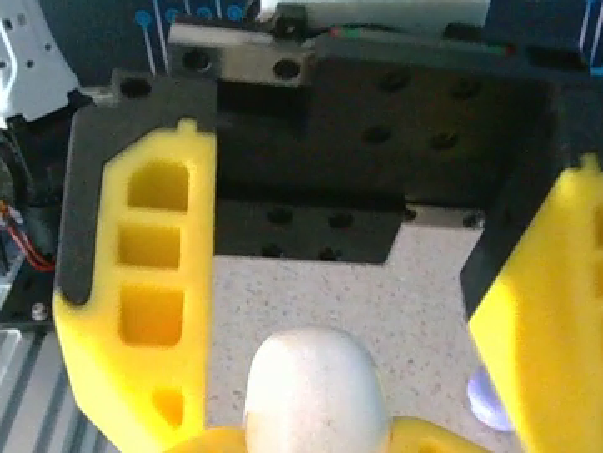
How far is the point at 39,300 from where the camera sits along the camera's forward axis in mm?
517

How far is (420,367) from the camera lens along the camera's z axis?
462 mm

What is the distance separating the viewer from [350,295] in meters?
0.521

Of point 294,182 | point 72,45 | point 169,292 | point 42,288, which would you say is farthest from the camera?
point 72,45

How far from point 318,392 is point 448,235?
0.506m

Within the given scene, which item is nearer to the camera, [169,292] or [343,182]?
[169,292]

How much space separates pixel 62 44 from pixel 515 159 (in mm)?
759

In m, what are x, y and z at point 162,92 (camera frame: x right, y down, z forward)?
(-0.026, -0.025, 0.124)

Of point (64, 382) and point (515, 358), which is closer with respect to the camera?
point (515, 358)

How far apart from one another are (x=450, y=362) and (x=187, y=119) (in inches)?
15.12

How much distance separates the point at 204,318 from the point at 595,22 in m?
0.830

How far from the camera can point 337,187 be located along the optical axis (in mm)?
160

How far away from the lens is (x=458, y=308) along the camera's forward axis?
1.654 ft

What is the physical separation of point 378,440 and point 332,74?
80 mm

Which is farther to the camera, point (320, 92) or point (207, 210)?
point (320, 92)

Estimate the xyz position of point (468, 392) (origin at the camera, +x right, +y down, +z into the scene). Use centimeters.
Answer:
(11.0, 10.8, 42.6)

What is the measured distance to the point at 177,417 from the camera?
10.5cm

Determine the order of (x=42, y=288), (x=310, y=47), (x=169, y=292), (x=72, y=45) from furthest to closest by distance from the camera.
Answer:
(x=72, y=45) > (x=42, y=288) > (x=310, y=47) > (x=169, y=292)

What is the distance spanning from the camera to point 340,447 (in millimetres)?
79

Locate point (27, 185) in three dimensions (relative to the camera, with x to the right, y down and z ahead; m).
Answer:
(-0.205, -0.031, 0.488)

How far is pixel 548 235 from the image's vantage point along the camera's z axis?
13.1cm

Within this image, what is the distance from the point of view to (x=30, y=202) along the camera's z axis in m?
0.496

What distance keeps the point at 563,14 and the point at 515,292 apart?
2.468 ft
